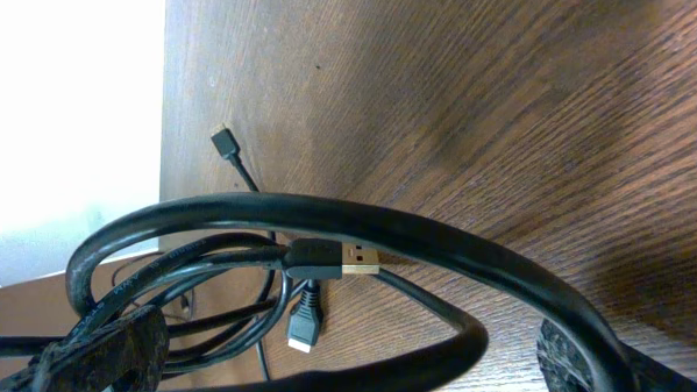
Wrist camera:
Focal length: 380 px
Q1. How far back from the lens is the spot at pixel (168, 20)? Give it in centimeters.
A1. 47.1 centimeters

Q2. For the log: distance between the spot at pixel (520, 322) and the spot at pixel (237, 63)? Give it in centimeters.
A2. 26.3 centimeters

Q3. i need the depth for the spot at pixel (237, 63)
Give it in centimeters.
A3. 29.0 centimeters

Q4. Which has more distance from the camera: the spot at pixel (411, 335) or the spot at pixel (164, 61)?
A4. the spot at pixel (164, 61)

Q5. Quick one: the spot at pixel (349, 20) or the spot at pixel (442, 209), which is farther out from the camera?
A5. the spot at pixel (349, 20)

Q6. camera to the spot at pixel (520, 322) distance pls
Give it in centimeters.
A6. 11.7 centimeters

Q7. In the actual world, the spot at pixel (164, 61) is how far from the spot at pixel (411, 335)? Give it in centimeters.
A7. 53.9 centimeters

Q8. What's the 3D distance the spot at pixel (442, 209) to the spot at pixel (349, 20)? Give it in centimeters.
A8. 9.3 centimeters

